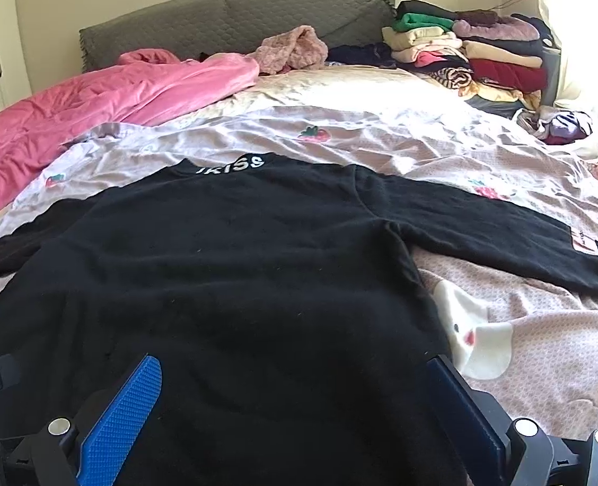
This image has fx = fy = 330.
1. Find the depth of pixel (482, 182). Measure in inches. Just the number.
15.5
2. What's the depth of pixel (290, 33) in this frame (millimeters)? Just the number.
1559
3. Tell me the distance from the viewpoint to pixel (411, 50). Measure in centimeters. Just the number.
147.5
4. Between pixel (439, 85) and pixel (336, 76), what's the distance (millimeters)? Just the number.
553
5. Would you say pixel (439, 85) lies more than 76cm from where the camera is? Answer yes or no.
Yes
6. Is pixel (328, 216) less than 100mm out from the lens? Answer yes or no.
No
